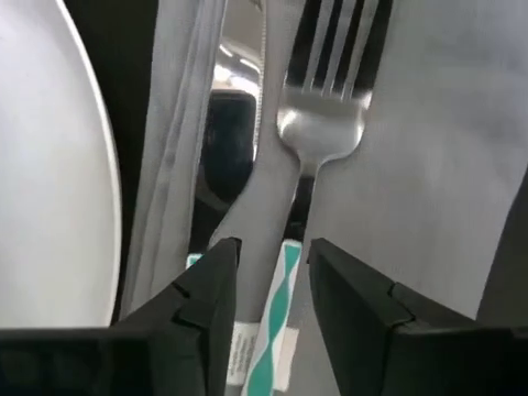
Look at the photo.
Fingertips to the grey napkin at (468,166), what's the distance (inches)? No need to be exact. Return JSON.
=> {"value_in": 3}
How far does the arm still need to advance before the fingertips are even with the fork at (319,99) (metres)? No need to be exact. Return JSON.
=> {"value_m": 0.03}
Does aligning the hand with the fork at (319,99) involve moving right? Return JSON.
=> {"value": true}
